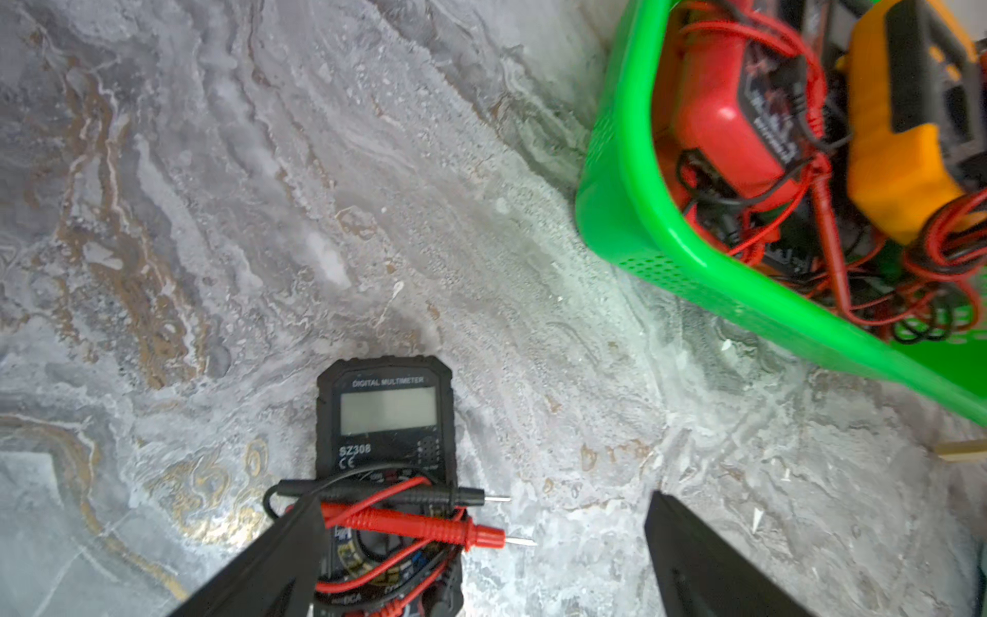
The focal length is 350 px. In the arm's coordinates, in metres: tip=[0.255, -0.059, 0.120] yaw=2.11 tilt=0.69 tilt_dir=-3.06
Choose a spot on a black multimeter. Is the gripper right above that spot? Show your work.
Black multimeter: at (386, 422)
Going straight down, the gripper lands at: (429, 447)
Error right in the image ≈ -0.021 m
Error up in the image ≈ 0.012 m
Image right, in the arm's axes = (cos(yaw), sin(yaw)) = (cos(2.11), sin(2.11)) = (-0.513, 0.858)
Image up, in the arm's axes = (-sin(yaw), cos(yaw)) = (-0.858, -0.513)
Move = error right * image right + error up * image up = -0.021 * (-0.513, 0.858) + 0.012 * (-0.858, -0.513) = (0.000, -0.024) m
Goal = tip + move = (0.255, -0.059) + (0.000, -0.024) = (0.255, -0.083) m
Length of the move = sqrt(0.000^2 + (-0.024)^2) = 0.024 m
Lined up (within 0.02 m)? 0.024 >= 0.02, so no
